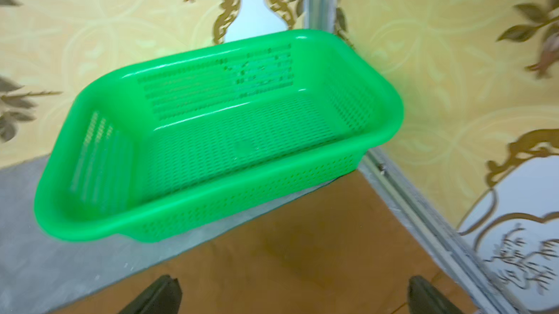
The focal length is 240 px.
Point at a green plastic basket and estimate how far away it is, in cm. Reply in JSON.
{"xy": [199, 133], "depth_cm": 40.0}
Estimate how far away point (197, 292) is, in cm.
25.0
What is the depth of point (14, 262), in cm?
28.2
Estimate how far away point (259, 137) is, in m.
0.387
